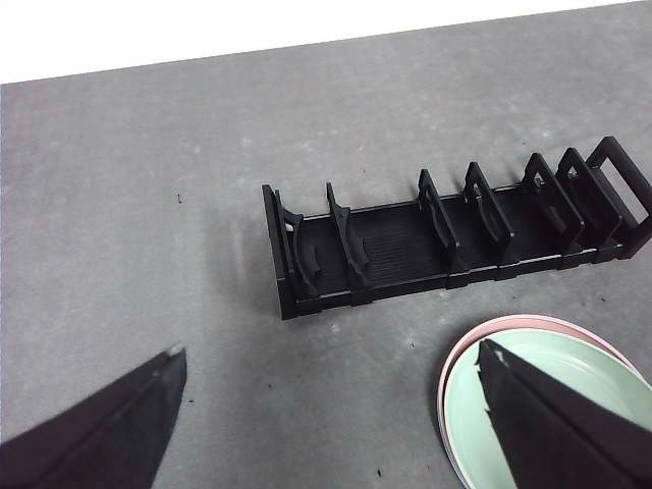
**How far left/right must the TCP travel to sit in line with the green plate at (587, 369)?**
right 24.3 centimetres

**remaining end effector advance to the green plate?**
about 27.3 centimetres

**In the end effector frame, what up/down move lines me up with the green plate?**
down 19.9 centimetres

